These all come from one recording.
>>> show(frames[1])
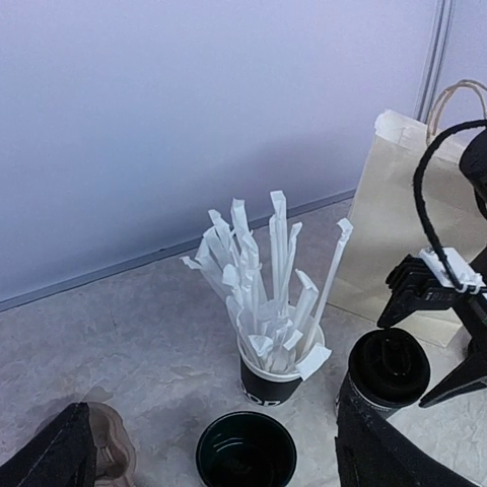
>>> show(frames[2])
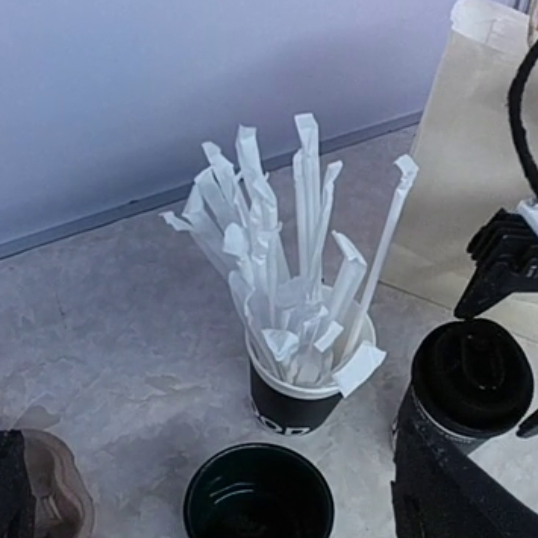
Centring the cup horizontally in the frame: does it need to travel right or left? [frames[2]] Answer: left
